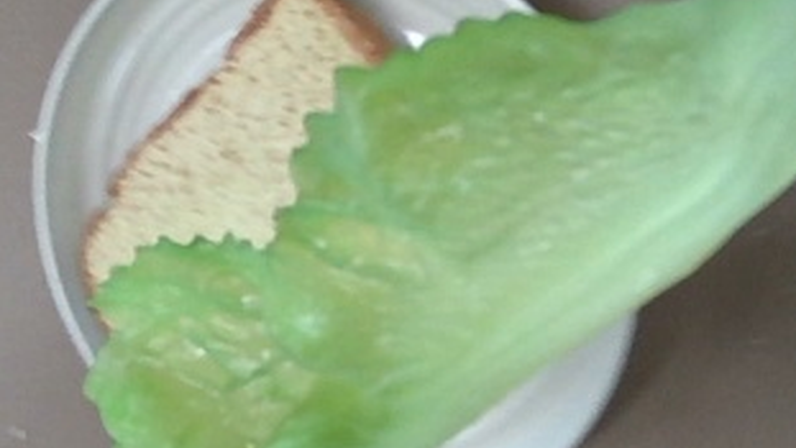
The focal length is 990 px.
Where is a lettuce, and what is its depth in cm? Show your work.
Pixel: (528, 172)
Endpoints: (341, 73), (600, 329)
Span in the image = √((600 - 341)² + (329 - 73)²) = 364 px
Physical span ≈ 5.6 cm
Depth = focal length × physical span / span in the image = 990 × 5.6 / 364 = 15.2 cm
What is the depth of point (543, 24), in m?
0.15
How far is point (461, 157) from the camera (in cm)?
14.9
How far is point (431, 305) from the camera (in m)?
0.15
